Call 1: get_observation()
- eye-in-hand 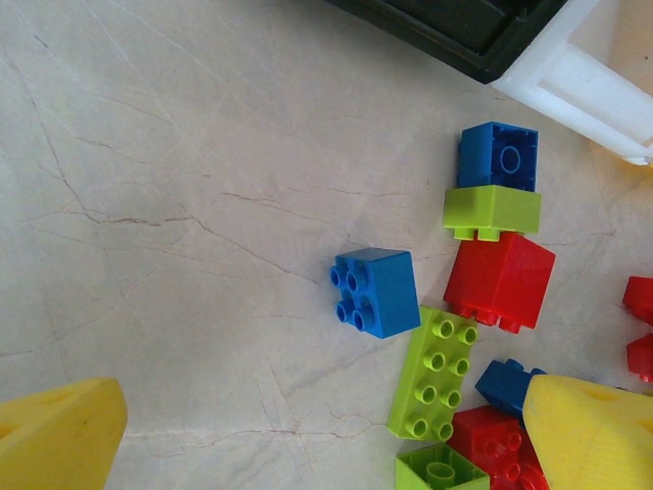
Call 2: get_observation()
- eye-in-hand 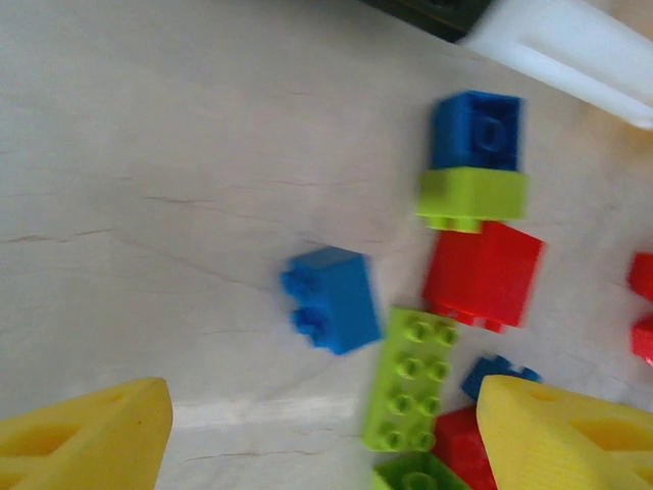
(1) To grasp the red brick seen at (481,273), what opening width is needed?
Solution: 43 mm.
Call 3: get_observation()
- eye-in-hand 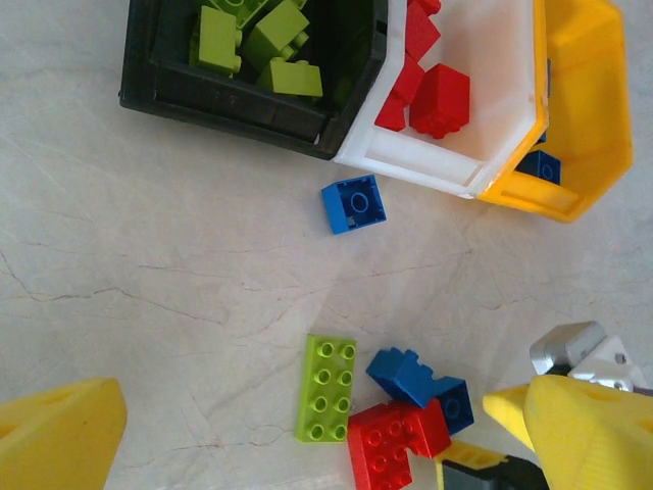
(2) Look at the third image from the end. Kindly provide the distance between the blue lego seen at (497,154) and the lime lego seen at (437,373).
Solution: 109 mm.
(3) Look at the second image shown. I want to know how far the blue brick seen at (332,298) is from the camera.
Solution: 132 mm.
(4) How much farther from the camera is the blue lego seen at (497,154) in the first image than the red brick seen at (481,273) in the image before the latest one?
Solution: 32 mm.
